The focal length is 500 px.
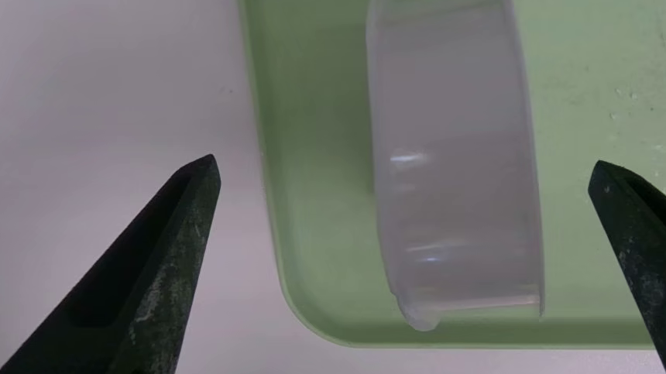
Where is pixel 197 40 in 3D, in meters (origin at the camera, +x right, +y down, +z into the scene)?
(-0.058, -0.063, 0.219)

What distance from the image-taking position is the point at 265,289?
241 millimetres

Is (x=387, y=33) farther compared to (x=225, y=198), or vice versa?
(x=225, y=198)

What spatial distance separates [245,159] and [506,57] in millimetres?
147

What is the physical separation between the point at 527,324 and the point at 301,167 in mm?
121

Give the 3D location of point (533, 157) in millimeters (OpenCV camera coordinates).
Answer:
(42, -6, 102)

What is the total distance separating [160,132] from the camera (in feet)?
0.765

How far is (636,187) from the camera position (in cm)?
10.7

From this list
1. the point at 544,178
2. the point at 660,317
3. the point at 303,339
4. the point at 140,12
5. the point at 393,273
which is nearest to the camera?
the point at 660,317

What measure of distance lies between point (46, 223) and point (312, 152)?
0.147m

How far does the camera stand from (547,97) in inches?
7.50

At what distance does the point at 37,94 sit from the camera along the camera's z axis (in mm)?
243

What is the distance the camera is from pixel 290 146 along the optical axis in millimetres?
218

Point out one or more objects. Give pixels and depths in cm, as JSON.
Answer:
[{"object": "round white case", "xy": [454, 149], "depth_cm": 10.5}]

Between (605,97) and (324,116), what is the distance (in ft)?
0.367

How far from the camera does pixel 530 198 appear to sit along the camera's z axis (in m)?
0.104

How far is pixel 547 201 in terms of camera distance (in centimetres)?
20.0
